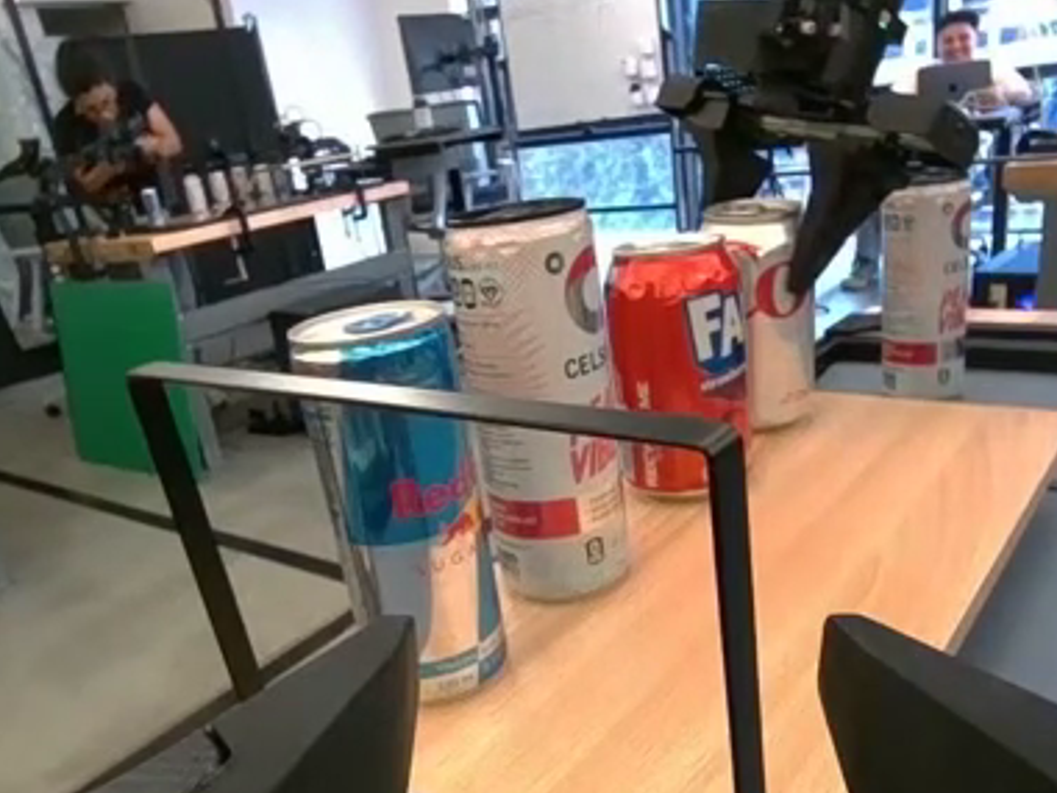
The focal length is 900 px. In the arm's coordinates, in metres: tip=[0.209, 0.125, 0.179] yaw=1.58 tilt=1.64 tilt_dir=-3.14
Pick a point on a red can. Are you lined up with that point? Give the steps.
Red can: pixel (677, 324)
Where the gripper would land if lowered vertically: below the picture
Gap right in the picture ~ 0.055 m
Gap up in the picture ~ 0.327 m
Picture right, in the arm's axes = (cos(yaw), sin(yaw)) = (cos(1.58), sin(1.58)) = (-0.009, 1.000)
Picture up, in the arm's axes = (-sin(yaw), cos(yaw)) = (-1.000, -0.009)
Move = gap right * picture right + gap up * picture up = 0.055 * (-0.009, 1.000) + 0.327 * (-1.000, -0.009) = (-0.327, 0.052) m
Goal = tip + move = (0.209, 0.125) + (-0.327, 0.052) = (-0.118, 0.177) m
Distance to move = sqrt((-0.327)**2 + 0.052**2) = 0.331 m
Lined up (within 0.02 m)? 0.331 >= 0.02, so no
